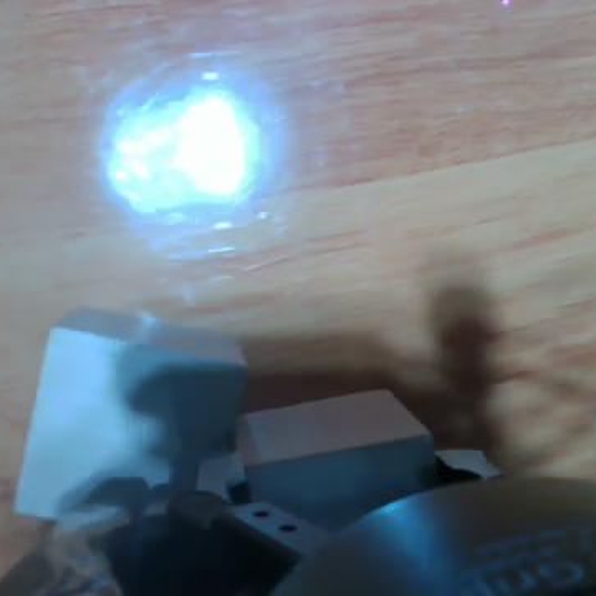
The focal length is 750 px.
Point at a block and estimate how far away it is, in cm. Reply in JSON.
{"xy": [366, 462], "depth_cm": 17.0}
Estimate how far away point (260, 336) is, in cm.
28.3
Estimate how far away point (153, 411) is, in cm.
21.6
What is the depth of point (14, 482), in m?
0.284
